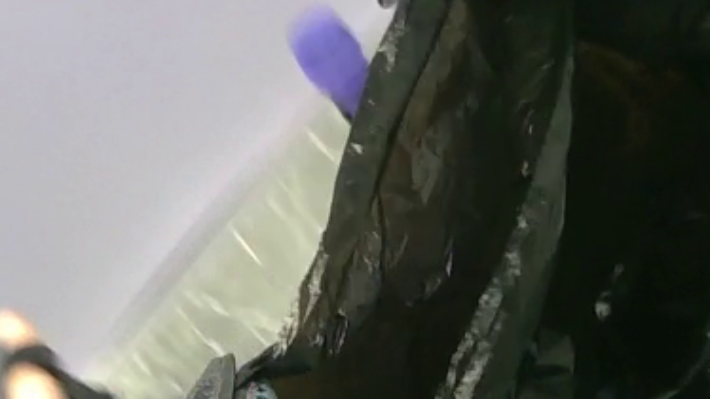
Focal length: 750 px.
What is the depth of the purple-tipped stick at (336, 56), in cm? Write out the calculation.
Physical size ≈ 4.4 cm
Endpoints: (311, 82), (354, 39)
Size in pixels = √((354 − 311)² + (82 − 39)²) = 61 px
Depth = focal length × physical size / size in pixels = 750 × 4.4 / 61 = 54.1 cm
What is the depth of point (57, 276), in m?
0.78
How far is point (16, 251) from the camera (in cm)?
73.1
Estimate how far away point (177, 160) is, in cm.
83.2
